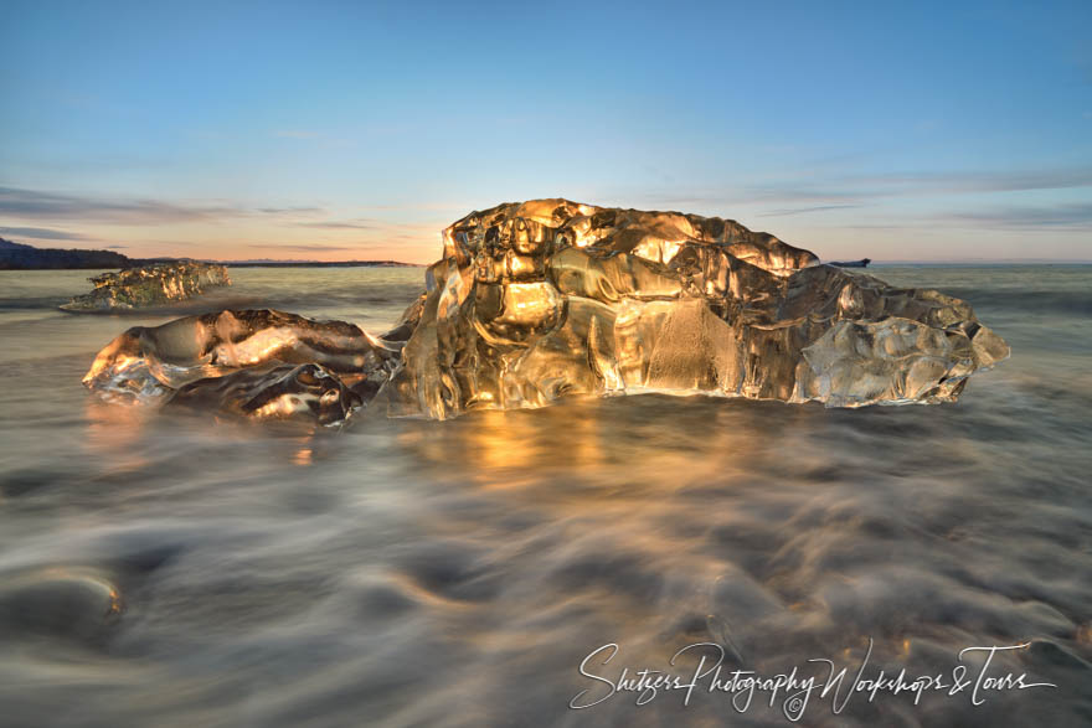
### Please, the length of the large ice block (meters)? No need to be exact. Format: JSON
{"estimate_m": 1.5}

